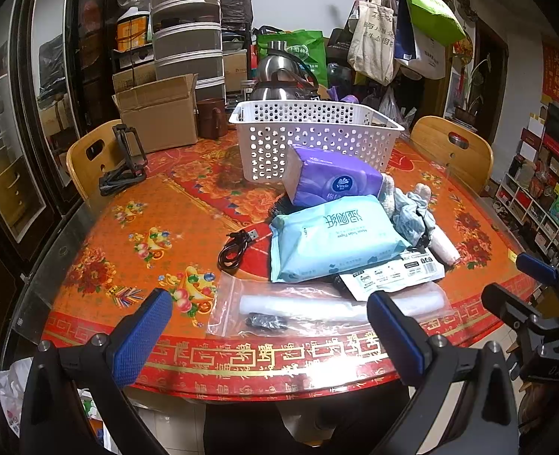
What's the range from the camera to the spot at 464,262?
~26.7 cm
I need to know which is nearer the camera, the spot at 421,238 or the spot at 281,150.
the spot at 421,238
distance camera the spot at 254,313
~20.8 cm
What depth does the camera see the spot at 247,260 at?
~28.1 cm
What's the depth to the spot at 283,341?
~20.3 cm
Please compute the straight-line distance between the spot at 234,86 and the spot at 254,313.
~111.4 cm
